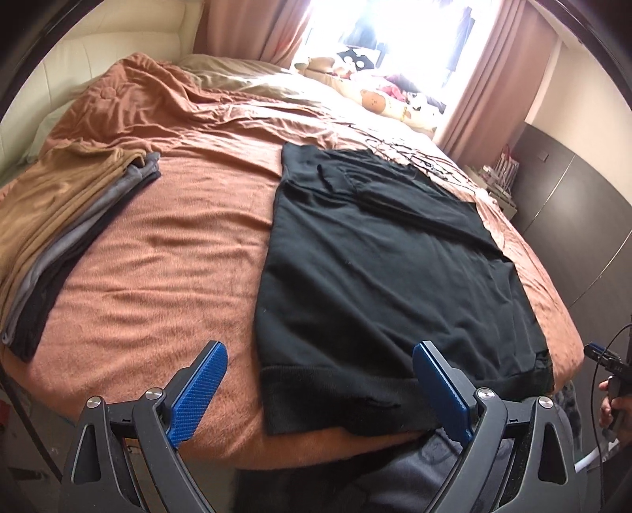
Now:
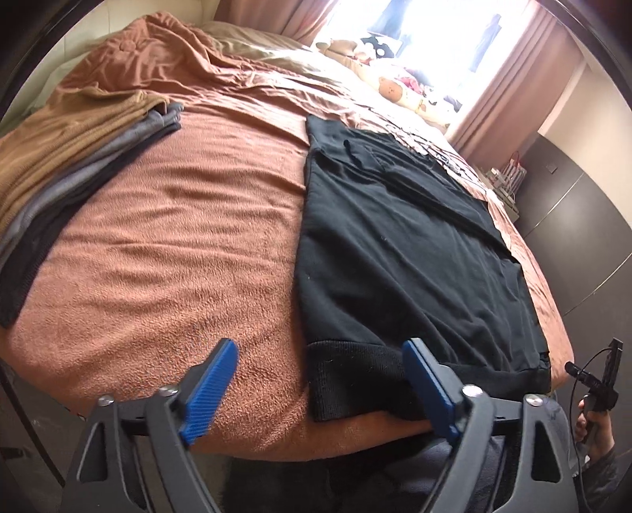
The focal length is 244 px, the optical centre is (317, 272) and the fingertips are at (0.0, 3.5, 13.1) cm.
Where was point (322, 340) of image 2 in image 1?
[272, 365]
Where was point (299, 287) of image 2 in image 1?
[256, 320]
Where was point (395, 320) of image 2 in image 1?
[351, 342]
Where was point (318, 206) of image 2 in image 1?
[280, 241]
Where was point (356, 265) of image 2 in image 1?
[312, 294]
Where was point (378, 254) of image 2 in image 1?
[341, 279]
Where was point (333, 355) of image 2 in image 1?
[281, 378]
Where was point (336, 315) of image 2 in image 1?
[289, 342]
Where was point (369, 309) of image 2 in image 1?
[325, 334]
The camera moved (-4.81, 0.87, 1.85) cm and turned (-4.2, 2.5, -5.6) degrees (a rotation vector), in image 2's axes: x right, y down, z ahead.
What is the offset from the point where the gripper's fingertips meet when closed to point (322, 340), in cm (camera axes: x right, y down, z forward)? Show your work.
In image 1: (272, 365)
Lens distortion: small
With the camera's turn undone = (272, 365) rotated by (4.2, -2.5, 5.6) degrees = (254, 341)
Disparity in x = 254 - 322 = -68 px
Pixels from centre = 254 - 317 = -63 px
Depth = (focal length · move right - pixels from centre · move ahead) / disparity = (244 · (-4.81) - (-63) · 1.85) / (-68) = (-1173.64 - (-116.55)) / (-68) = -1057.09 / (-68) = 15.5 cm
Right of the camera = (x - centre x) · depth / focal length = (322 - 317) · 15.5 / 244 = 0.3 cm
Down from the camera = (y - centre y) · depth / focal length = (340 - 272) · 15.5 / 244 = 4.3 cm
From the fingertips = (right, down, depth) - fingertips = (0.3, 4.3, 15.5) - (0.0, 3.5, 13.1) = (0.3, 0.8, 2.4) cm
Between the fingers? no
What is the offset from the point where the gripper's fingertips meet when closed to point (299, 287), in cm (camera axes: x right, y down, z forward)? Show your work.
In image 1: (256, 320)
Lens distortion: small
With the camera's turn undone = (256, 320) rotated by (4.2, -2.5, 5.6) degrees = (242, 295)
Disparity in x = 242 - 299 = -57 px
Pixels from centre = 242 - 317 = -75 px
Depth = (focal length · move right - pixels from centre · move ahead) / disparity = (244 · (-4.81) - (-75) · 1.85) / (-57) = (-1173.64 - (-138.75)) / (-57) = -1034.89 / (-57) = 18.2 cm
Right of the camera = (x - centre x) · depth / focal length = (299 - 317) · 18.2 / 244 = -1.3 cm
Down from the camera = (y - centre y) · depth / focal length = (287 - 272) · 18.2 / 244 = 1.1 cm
From the fingertips = (right, down, depth) - fingertips = (-1.3, 1.1, 18.2) - (0.0, 3.5, 13.1) = (-1.3, -2.4, 5.1) cm
Between the fingers? no
